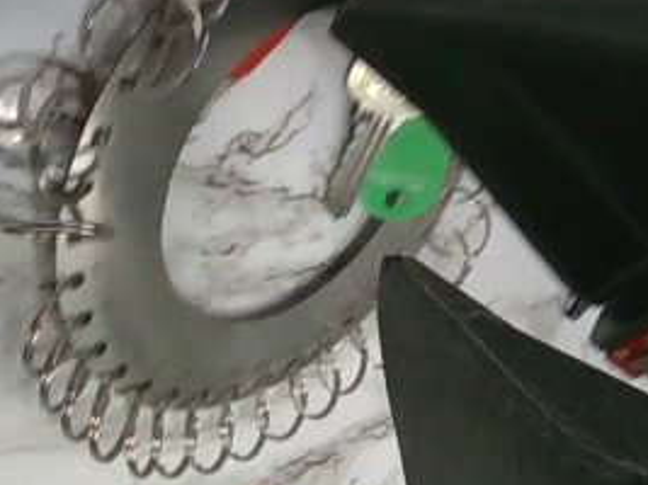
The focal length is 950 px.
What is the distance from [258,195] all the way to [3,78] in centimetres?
8.2

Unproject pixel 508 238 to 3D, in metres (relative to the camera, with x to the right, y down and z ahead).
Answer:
(0.063, -0.002, 0.345)

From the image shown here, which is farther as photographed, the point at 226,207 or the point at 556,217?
the point at 226,207

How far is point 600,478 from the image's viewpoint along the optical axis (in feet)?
0.242

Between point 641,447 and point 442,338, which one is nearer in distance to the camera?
point 641,447

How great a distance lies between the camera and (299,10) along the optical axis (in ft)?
0.707

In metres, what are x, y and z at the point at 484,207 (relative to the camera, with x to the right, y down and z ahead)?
(0.052, -0.012, 0.322)

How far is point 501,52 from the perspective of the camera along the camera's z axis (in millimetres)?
184

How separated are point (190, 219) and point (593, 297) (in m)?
0.089

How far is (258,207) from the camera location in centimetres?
23.8

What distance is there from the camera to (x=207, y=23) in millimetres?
197

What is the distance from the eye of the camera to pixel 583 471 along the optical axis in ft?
0.251

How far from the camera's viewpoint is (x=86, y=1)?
173 mm

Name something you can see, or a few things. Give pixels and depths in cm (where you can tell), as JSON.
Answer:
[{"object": "keyring", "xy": [120, 364]}, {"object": "green-headed key", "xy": [404, 170], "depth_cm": 26.1}]

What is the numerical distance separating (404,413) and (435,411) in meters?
0.020

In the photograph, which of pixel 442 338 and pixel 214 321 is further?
pixel 214 321

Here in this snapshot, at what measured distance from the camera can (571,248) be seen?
0.202 metres

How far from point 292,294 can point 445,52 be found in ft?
0.315
